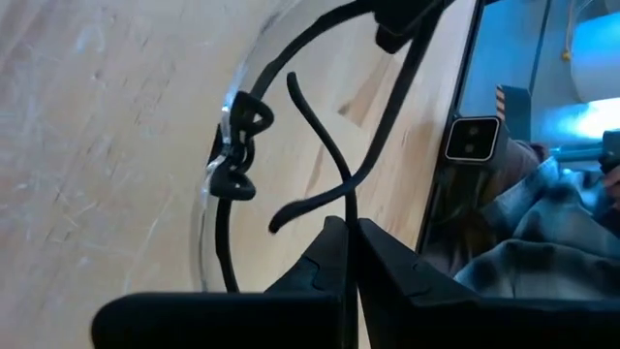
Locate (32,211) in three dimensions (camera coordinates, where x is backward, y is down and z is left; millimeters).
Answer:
(-136, 15, 123)

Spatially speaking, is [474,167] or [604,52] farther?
[604,52]

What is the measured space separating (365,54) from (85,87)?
7.59 inches

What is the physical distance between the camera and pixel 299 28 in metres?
0.214

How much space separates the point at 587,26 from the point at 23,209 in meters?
3.452

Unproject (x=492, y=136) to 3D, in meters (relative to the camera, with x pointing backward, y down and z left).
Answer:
(-0.282, -0.037, -0.163)

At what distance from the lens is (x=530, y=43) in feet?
6.526

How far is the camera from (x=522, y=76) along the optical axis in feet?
6.347

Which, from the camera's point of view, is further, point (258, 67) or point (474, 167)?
point (474, 167)

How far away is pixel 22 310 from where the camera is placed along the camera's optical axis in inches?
5.37

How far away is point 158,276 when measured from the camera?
169 millimetres

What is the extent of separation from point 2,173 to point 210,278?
0.109 metres

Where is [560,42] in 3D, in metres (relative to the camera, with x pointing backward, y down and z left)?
(-2.315, -1.011, -1.851)

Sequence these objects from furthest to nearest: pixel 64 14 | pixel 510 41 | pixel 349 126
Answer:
pixel 510 41 > pixel 349 126 > pixel 64 14

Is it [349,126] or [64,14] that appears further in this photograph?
[349,126]

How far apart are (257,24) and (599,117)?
3382 millimetres

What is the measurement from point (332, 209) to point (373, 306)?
0.167m

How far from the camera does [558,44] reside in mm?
2303

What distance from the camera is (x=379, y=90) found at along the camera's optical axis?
0.264 m

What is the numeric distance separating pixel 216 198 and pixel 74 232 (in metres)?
0.070

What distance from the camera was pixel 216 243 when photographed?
18.7 centimetres

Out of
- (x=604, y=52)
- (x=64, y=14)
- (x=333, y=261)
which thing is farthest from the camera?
(x=604, y=52)

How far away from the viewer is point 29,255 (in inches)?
5.37
